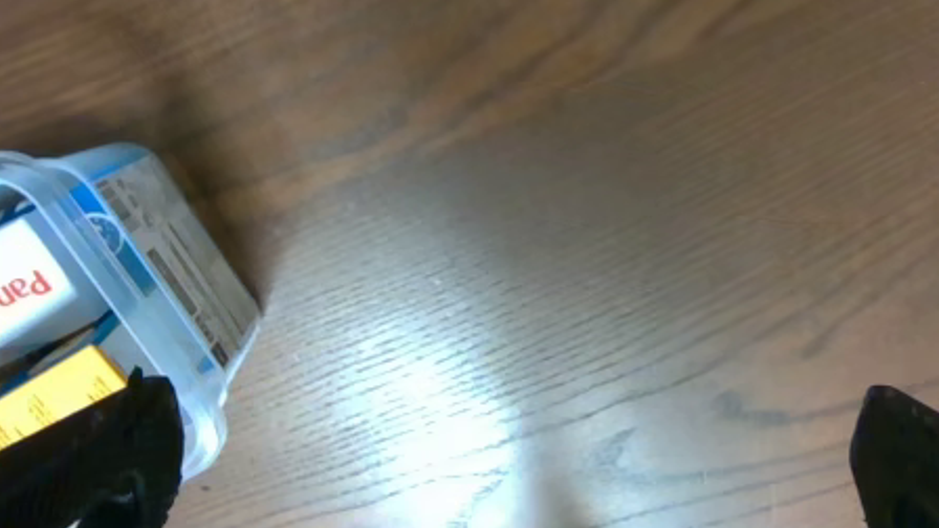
<question>depth of the container @ (118, 229)
1) 35.9 cm 2) 24.9 cm</question>
<answer>2) 24.9 cm</answer>
<question>Compute the distance along the gripper's forward axis from the finger tips to the yellow box @ (82, 380).
1) 24.5 cm 2) 12.3 cm 3) 48.7 cm</question>
<answer>2) 12.3 cm</answer>
<question>Left or right: where is the container @ (118, 229) relative to the jaws?
1) left 2) right</question>
<answer>1) left</answer>
<question>Test item: indicate whether the yellow box @ (82, 380) is located left or right of the gripper.
1) right 2) left</question>
<answer>2) left</answer>
